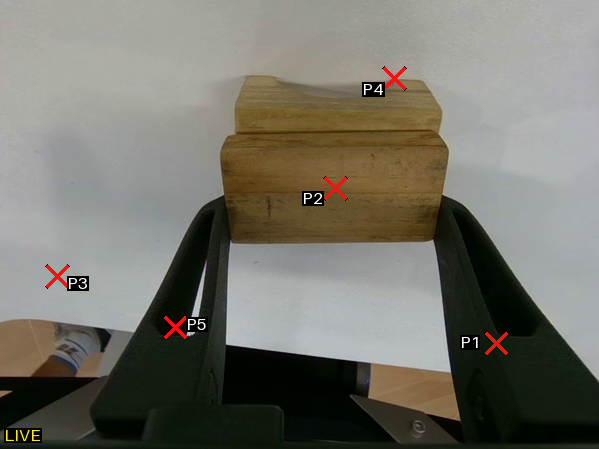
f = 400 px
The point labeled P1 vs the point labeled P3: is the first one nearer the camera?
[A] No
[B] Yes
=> B
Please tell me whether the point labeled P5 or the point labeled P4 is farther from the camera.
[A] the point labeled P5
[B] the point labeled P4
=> B
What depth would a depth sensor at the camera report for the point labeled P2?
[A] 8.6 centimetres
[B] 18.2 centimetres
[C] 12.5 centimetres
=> C
